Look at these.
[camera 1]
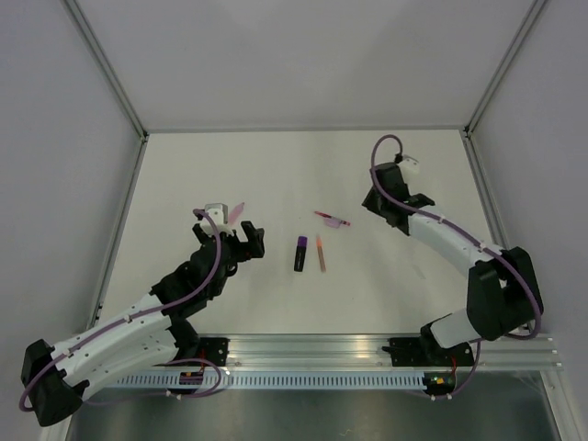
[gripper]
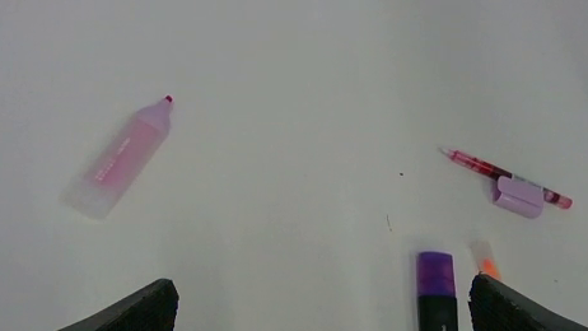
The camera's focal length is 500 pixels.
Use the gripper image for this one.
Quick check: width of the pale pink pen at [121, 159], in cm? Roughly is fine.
around 3 cm
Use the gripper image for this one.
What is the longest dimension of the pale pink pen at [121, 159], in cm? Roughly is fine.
around 10 cm
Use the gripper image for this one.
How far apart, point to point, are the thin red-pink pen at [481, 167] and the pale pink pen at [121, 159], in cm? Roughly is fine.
around 27 cm
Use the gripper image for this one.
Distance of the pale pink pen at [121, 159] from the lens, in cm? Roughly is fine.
around 32 cm
